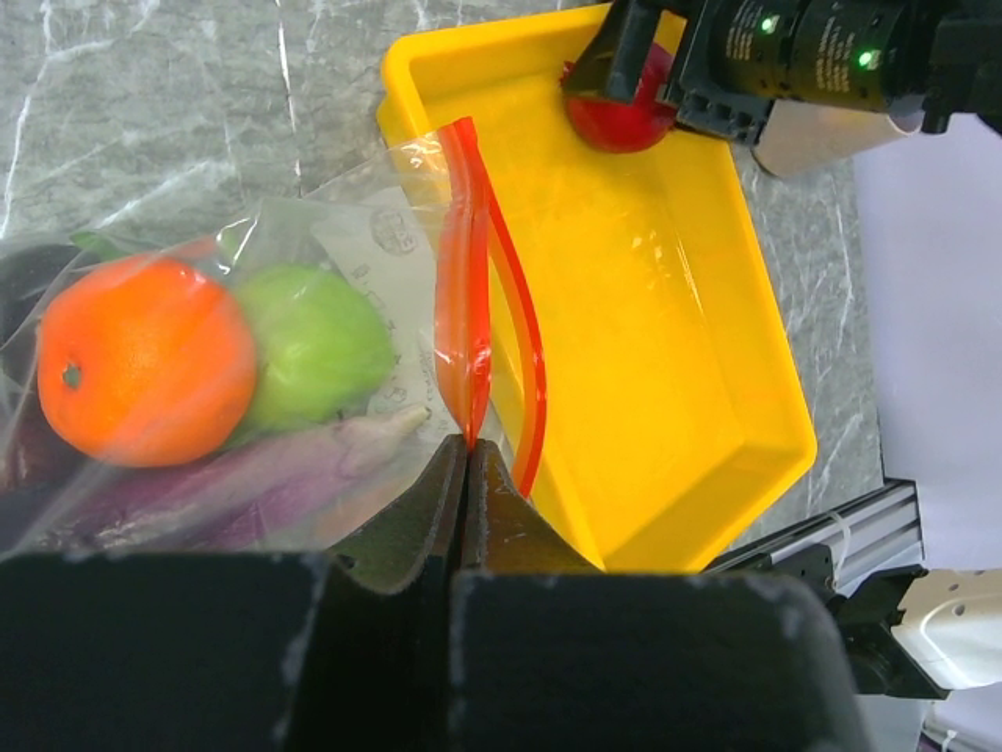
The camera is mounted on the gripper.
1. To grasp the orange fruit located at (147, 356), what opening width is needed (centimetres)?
8 cm.
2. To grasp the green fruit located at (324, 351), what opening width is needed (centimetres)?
5 cm.
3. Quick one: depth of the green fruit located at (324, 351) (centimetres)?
25 cm.
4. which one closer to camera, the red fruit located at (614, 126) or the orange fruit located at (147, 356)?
The orange fruit.
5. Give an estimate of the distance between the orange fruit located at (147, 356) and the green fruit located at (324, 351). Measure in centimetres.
6 cm.
